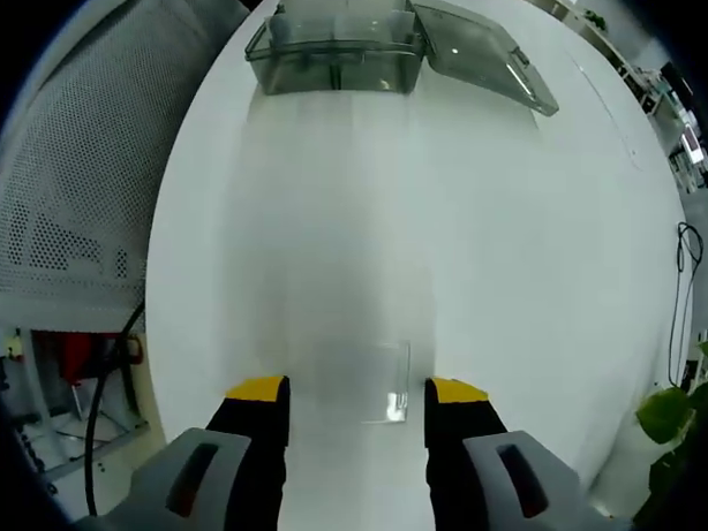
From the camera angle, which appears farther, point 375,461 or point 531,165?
point 531,165

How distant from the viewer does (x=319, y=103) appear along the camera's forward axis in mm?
141

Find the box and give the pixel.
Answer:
[334, 42]

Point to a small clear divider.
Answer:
(374, 382)

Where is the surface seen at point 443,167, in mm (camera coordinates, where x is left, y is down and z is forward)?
(-54, -60, 133)

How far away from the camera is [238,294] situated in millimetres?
123

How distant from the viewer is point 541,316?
120 millimetres

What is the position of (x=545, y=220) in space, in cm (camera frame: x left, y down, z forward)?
(-13.2, -3.2, 12.9)

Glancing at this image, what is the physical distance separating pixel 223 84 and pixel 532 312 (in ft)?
0.97

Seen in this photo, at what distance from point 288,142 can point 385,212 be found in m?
0.08

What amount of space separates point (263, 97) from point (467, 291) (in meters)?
0.19

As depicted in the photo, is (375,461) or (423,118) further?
(423,118)

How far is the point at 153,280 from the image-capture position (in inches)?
4.88

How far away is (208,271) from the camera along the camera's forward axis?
125mm

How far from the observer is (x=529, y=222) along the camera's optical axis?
0.421 ft

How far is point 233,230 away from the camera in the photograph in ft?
0.42

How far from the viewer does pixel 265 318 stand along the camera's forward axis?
0.12 m

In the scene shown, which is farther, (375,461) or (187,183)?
(187,183)

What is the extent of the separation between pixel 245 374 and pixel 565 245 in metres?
0.23
